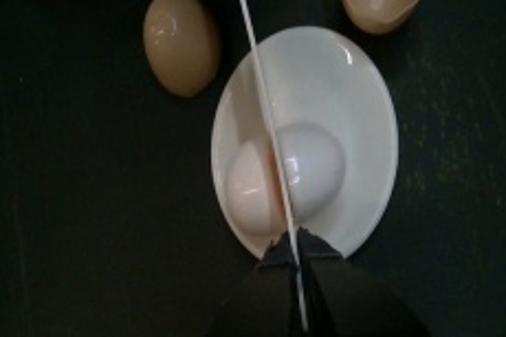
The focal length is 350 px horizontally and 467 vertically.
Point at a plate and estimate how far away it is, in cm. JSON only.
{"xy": [311, 75], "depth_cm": 19.0}
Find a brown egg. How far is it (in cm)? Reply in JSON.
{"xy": [183, 40], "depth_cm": 18.7}
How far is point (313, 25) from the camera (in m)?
0.20
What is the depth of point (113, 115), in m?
0.22
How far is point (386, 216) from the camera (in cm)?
18.5
